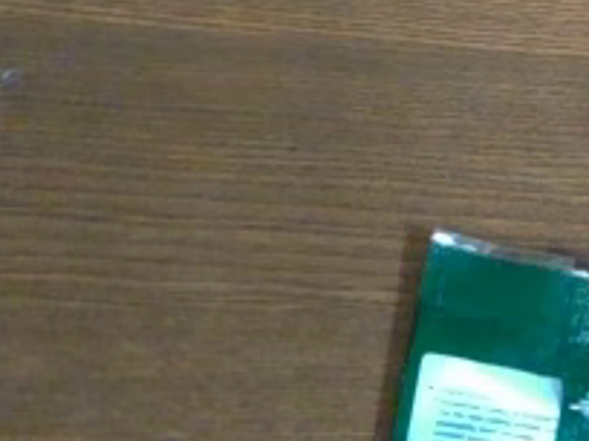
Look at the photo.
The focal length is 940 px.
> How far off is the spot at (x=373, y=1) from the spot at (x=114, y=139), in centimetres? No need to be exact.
11 centimetres
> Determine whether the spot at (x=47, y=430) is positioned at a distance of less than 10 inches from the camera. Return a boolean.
false
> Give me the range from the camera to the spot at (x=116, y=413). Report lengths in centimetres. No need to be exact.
35 centimetres
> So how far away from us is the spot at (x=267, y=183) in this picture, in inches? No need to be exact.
14 inches
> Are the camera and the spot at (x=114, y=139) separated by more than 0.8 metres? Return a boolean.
false
